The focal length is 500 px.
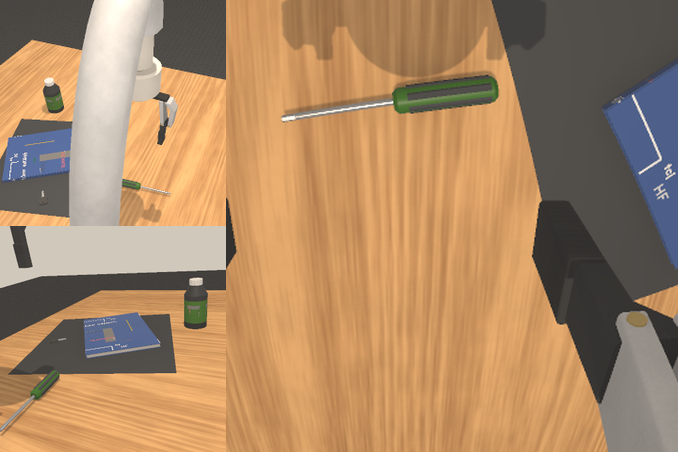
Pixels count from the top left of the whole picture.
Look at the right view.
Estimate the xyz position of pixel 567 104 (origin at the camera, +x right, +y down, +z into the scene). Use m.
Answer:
(0.086, -0.088, 0.353)

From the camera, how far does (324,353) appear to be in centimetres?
43.5

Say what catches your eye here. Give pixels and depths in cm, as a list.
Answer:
- screwdriver (422, 98): 32.3 cm

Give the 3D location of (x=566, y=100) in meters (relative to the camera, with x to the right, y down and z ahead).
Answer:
(0.085, -0.091, 0.352)

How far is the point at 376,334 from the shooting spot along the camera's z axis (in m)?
0.429

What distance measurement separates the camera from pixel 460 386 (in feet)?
1.531

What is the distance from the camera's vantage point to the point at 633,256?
1.373 feet

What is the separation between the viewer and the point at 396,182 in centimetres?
36.8

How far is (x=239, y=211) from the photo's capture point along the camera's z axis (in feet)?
1.202

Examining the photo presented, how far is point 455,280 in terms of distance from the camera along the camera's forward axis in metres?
0.411

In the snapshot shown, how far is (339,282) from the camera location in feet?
1.321
